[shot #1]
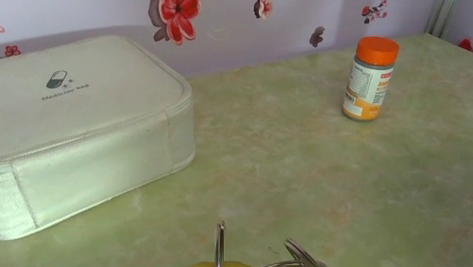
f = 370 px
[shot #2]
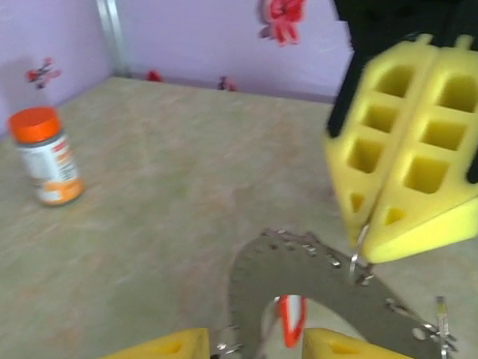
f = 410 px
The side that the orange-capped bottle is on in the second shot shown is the left.
